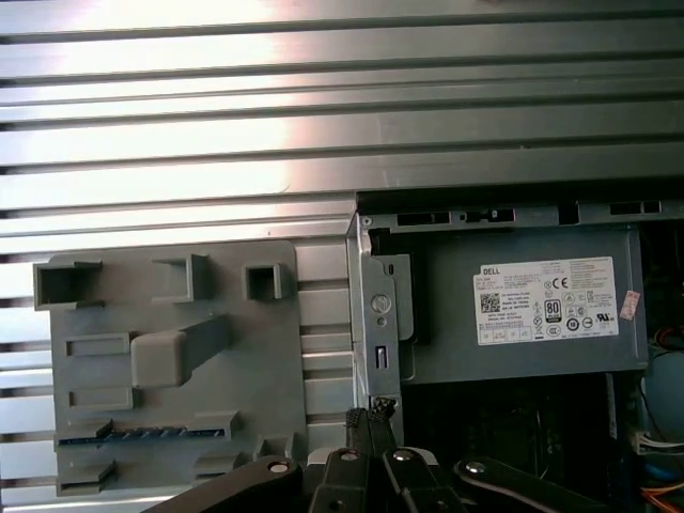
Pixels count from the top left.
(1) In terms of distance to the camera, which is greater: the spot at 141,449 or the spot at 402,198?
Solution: spot at 141,449
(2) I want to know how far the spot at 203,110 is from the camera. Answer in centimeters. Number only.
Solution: 38.5
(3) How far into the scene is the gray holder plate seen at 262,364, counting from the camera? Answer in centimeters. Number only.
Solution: 37.2
